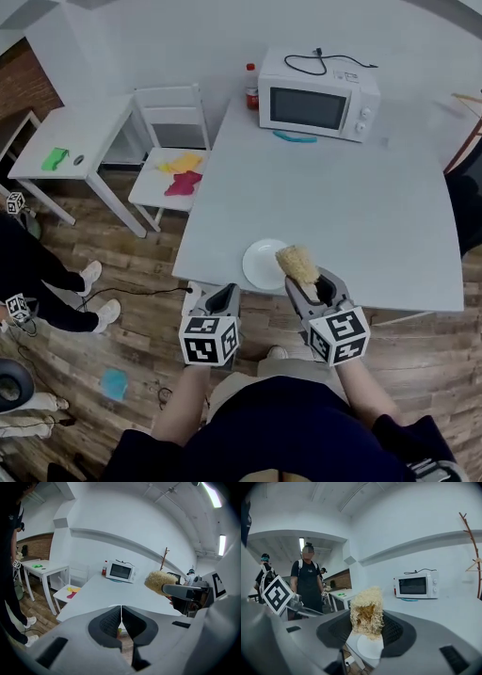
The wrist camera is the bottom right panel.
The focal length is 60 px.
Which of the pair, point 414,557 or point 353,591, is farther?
point 353,591

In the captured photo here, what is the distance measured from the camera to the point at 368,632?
7.8cm

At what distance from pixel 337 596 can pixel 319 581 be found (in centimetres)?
44.5

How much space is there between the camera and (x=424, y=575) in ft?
1.353

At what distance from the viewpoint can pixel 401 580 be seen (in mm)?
589

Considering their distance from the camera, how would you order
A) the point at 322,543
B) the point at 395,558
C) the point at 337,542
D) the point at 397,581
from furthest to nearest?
the point at 322,543, the point at 337,542, the point at 395,558, the point at 397,581

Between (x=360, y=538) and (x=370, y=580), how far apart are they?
1070 mm

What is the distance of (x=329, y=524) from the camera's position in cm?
123.8

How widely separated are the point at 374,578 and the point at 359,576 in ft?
1.292

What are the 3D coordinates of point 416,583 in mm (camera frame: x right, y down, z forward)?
(515, 41, 473)

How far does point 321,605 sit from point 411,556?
1.689 metres

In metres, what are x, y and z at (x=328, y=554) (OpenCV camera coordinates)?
(-2.053, -1.464, 3.584)

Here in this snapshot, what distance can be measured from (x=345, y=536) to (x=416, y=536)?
160.2 cm

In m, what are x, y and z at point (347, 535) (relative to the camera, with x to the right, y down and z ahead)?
(-0.404, -1.188, 1.564)

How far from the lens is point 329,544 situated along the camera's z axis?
10.181 ft

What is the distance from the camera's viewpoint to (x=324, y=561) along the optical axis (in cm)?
425.0

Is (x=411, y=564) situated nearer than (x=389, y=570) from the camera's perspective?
Yes

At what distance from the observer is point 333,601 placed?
157.8cm

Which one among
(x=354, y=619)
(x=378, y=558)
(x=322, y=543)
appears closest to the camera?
(x=354, y=619)

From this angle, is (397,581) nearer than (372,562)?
Yes

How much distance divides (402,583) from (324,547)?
13.708ft

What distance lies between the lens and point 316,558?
13.838 feet

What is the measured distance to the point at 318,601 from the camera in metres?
0.876
